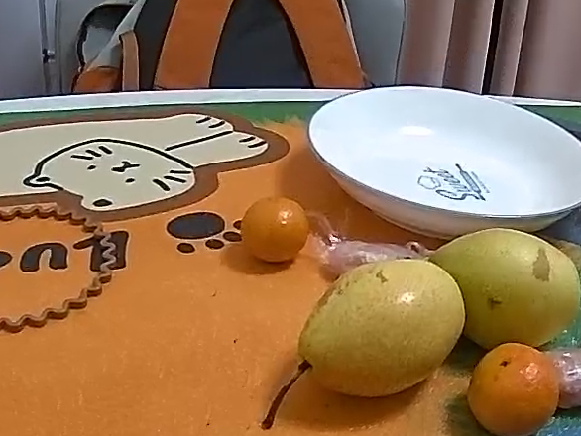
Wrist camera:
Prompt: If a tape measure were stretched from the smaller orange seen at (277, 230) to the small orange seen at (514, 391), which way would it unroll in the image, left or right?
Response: right

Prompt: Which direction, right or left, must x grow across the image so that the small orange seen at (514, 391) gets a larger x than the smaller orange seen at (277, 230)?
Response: right

